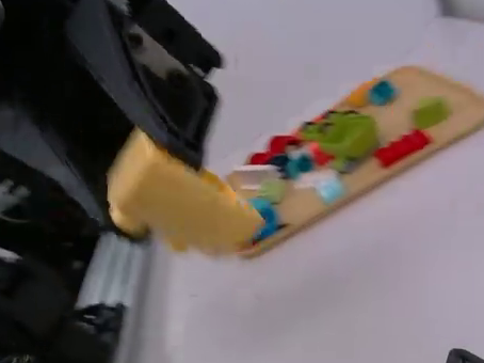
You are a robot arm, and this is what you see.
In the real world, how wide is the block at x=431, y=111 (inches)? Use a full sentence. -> A grasp on the block at x=431, y=111 requires a jaw opening of about 1.7 inches.
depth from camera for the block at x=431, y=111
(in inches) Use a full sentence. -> From the lens, the block at x=431, y=111 is about 21.0 inches away.
